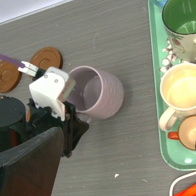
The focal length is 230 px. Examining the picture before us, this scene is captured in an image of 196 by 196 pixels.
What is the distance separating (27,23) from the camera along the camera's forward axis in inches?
30.14

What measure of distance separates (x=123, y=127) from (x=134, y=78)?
120 millimetres

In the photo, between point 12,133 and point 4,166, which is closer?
point 4,166

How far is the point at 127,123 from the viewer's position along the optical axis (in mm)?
514

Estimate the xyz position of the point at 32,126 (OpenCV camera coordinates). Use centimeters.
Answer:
(-9.8, 4.4, 36.3)

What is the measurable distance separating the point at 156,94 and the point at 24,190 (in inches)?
16.61

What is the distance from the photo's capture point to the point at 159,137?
0.456 meters

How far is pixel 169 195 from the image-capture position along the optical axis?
1.386 ft

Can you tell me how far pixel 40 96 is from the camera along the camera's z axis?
351 millimetres

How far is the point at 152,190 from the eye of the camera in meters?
0.446

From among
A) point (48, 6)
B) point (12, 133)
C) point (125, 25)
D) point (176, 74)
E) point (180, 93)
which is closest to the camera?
point (12, 133)

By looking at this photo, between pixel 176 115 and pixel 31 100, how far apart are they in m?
0.257

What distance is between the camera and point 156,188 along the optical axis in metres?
0.444

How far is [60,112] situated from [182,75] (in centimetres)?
25.8

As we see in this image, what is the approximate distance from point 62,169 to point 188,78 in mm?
359

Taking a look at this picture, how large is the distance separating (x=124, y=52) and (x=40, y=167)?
489 mm

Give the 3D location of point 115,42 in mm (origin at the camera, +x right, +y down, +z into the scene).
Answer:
(46, -143, 595)

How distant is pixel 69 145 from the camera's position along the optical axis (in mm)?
407

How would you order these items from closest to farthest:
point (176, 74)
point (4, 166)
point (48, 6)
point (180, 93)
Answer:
point (4, 166) < point (176, 74) < point (180, 93) < point (48, 6)

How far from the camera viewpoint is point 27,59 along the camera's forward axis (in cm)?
71.8

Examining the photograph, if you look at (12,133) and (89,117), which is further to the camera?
(89,117)

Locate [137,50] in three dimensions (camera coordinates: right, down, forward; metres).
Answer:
(0.099, -0.116, 0.557)

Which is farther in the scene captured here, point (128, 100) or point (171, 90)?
point (128, 100)
